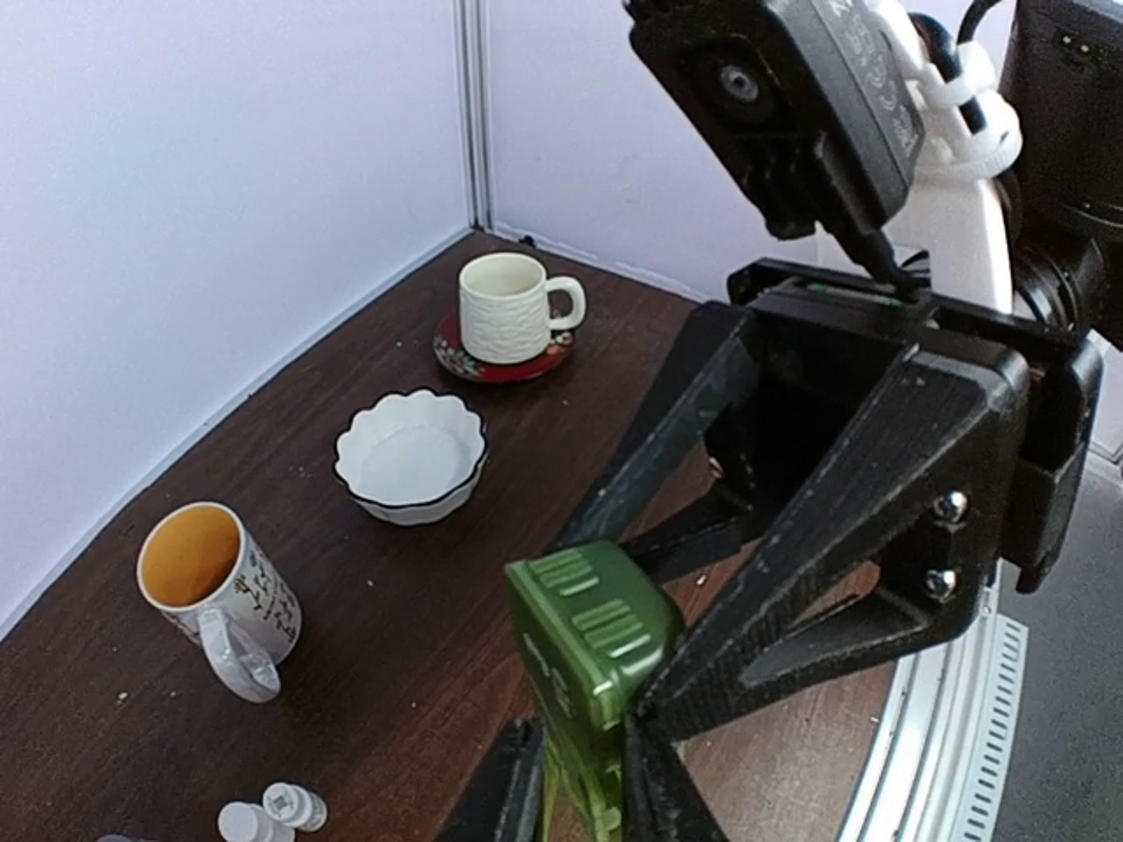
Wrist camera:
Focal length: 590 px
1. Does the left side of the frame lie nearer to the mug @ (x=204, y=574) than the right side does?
yes
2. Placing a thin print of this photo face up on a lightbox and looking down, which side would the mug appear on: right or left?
left
